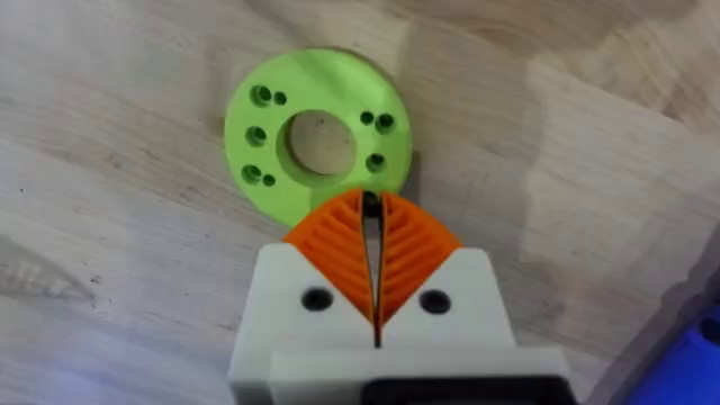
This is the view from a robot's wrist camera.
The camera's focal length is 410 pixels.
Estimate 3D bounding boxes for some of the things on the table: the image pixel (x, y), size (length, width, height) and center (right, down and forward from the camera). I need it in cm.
- green plastic ring: [340, 83]; [8.7, 7.5, 2.1]; [-2.2, -3.5, 20.3] cm

